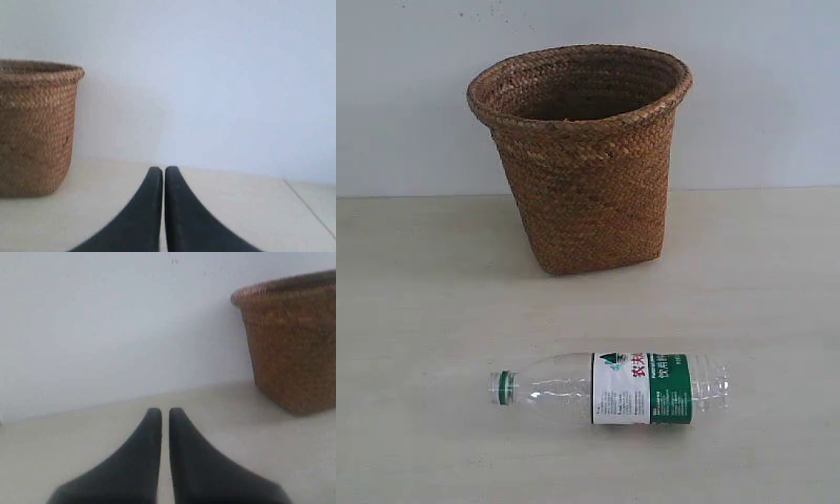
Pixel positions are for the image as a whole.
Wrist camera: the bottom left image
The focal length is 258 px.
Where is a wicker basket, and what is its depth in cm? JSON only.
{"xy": [294, 346], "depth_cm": 46.2}
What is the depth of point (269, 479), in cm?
36.8
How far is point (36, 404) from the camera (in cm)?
70.1
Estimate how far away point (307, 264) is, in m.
0.594
